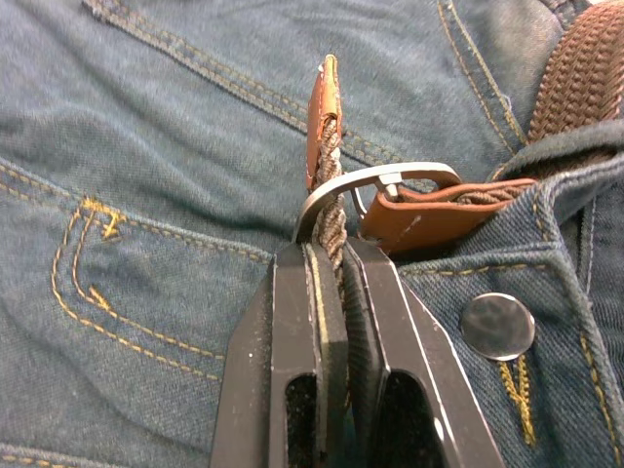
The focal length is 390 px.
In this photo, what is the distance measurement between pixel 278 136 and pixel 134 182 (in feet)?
0.19

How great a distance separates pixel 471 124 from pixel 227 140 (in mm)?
104

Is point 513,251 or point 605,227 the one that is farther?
point 605,227

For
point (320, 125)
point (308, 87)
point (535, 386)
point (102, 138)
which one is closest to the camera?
point (535, 386)

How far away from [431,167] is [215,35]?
0.14 m

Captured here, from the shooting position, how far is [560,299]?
0.252 ft

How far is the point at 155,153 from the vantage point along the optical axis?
14.3 centimetres

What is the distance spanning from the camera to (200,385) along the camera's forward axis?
0.11 meters

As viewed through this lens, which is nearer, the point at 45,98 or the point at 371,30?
the point at 45,98

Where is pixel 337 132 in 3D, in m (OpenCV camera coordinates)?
(0.007, -0.025, 0.097)

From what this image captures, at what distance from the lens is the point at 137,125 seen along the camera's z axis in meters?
0.15

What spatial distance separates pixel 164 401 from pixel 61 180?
9.0 centimetres

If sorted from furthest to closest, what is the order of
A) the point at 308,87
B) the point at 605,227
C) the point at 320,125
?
the point at 308,87 > the point at 605,227 > the point at 320,125

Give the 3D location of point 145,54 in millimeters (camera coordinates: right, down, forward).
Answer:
(-73, -80, 171)

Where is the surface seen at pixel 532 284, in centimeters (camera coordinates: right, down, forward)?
(4.7, 1.1, 8.0)

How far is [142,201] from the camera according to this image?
139mm

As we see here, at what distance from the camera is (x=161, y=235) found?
5.16 inches

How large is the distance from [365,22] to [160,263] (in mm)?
156

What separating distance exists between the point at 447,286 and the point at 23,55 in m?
0.19

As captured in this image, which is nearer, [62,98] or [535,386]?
[535,386]

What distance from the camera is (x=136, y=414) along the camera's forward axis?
0.358 ft

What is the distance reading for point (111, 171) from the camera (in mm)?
142

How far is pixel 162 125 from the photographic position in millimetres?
153
